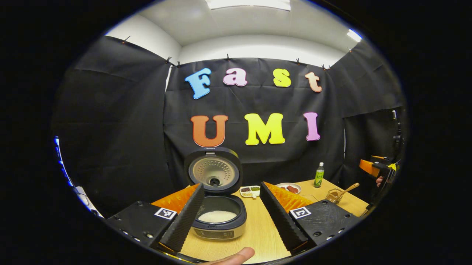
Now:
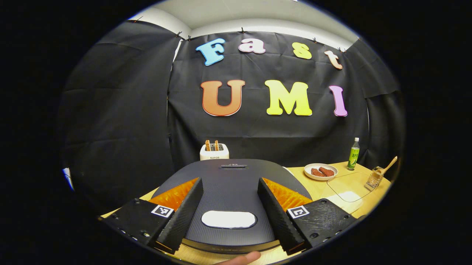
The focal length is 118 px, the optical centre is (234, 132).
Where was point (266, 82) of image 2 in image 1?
[245, 116]
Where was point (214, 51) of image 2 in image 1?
[201, 83]
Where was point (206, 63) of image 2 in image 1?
[194, 96]
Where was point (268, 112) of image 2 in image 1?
[247, 143]
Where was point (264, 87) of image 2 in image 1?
[244, 121]
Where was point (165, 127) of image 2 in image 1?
[163, 154]
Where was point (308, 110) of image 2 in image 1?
[281, 139]
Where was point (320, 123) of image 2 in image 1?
[293, 148]
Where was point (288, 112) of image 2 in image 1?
[263, 142]
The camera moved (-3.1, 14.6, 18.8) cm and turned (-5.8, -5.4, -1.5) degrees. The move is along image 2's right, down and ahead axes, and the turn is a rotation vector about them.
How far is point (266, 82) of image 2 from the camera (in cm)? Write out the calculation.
In image 1: (245, 116)
Lens distortion: too large to triangulate
Estimated depth ≈ 69.2 cm
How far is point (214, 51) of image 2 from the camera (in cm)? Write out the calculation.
In image 1: (201, 83)
Lens distortion: too large to triangulate
Estimated depth ≈ 71.3 cm
